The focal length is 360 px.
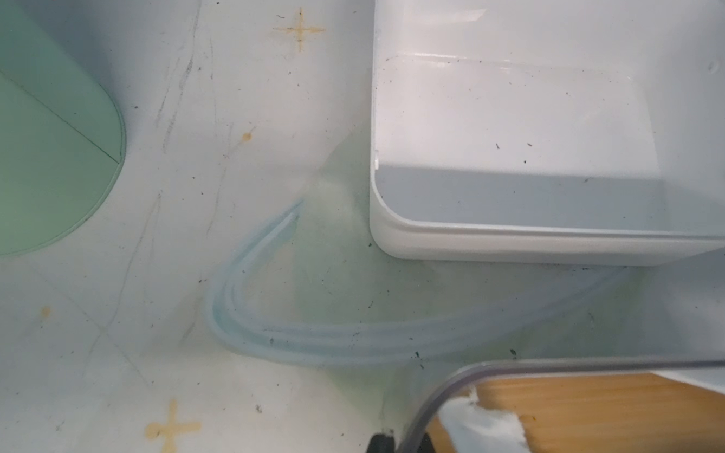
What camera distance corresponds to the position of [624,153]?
0.692 feet

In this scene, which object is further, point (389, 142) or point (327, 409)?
point (389, 142)

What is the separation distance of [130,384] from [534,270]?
0.690ft

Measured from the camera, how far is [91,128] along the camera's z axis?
192mm

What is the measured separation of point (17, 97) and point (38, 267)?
86 millimetres

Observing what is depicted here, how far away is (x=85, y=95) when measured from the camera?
19.2 centimetres

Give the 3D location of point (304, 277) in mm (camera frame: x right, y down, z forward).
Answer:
(-30, 26, 196)

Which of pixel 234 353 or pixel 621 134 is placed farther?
pixel 621 134

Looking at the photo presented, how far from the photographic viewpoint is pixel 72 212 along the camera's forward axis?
19.7 cm

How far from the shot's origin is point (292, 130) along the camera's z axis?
0.220 metres

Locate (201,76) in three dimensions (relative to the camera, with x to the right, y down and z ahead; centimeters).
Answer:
(-9.4, -8.4, 23.0)

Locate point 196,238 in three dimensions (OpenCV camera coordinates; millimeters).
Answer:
(-86, 6, 203)

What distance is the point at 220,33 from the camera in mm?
238

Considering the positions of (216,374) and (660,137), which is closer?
(216,374)

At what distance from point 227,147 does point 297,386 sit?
0.421 ft

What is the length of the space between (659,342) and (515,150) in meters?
0.127

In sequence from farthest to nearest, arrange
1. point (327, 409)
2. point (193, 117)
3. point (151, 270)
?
point (193, 117) > point (151, 270) > point (327, 409)

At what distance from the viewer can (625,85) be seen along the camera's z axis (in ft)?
0.735

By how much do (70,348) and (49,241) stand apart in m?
0.051

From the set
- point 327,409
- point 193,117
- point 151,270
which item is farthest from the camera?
point 193,117

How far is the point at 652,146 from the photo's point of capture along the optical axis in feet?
0.697

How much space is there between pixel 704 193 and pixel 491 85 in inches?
5.13

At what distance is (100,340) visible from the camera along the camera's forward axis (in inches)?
7.51
